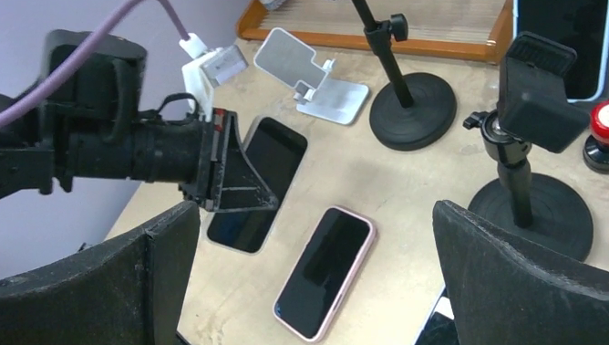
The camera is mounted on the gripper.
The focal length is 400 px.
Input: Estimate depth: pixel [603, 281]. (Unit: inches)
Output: 2.8 in
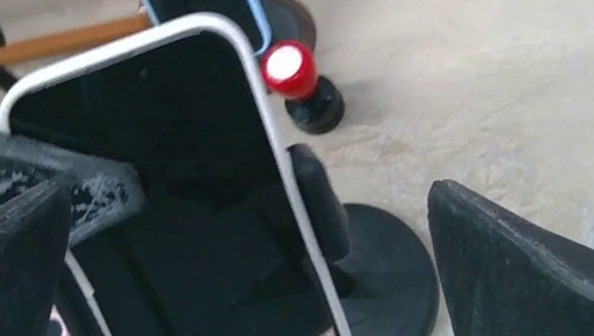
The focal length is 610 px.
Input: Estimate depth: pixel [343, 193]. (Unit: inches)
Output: 16.8 in
